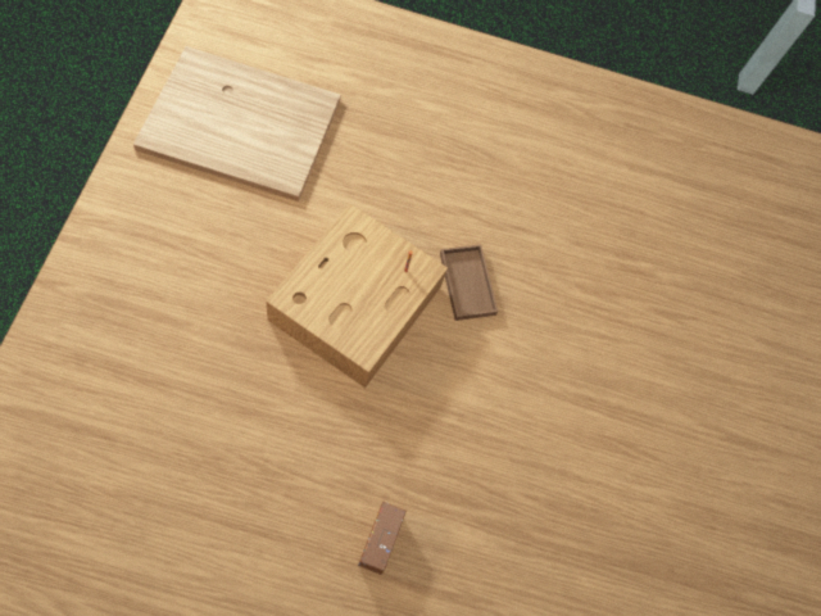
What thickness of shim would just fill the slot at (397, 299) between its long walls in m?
about 0.015 m
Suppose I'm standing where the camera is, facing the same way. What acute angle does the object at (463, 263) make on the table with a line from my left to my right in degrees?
about 79°
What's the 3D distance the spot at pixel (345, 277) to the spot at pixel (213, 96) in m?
about 0.284 m
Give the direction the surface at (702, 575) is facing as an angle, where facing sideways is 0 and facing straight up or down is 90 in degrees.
about 90°
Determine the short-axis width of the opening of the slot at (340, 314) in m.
about 0.016 m
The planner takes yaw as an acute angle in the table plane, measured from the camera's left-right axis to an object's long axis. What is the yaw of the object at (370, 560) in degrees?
about 70°
